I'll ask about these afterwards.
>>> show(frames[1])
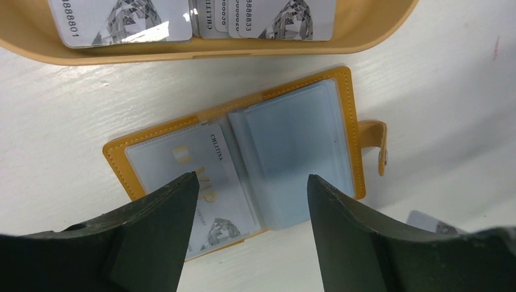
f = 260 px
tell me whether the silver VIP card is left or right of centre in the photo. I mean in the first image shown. Left.
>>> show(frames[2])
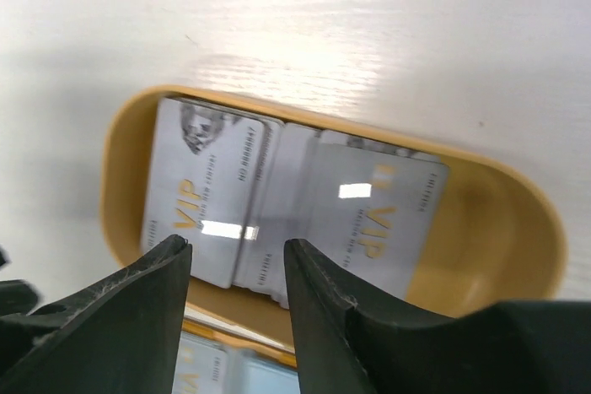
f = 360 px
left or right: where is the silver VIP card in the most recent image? Left.
